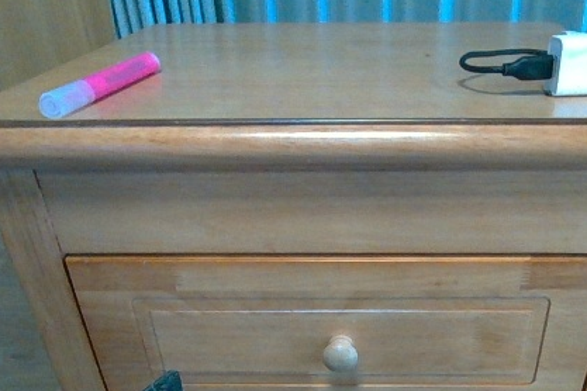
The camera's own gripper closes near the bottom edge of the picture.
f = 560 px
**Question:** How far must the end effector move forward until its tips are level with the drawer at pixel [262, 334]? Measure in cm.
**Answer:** 24.7 cm.

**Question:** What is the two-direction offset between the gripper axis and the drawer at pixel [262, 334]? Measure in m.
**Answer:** 0.078 m to the left, 0.179 m down.

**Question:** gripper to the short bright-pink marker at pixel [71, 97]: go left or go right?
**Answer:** Left.

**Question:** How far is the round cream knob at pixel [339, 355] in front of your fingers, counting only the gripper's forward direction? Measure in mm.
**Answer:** 235 mm.

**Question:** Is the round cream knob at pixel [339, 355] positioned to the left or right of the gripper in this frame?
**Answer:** Left.

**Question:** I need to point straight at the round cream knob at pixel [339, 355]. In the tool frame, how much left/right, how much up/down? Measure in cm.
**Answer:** 2.2 cm to the left, 18.8 cm down.

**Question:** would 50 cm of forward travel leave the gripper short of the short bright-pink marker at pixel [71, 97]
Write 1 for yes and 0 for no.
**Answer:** 0

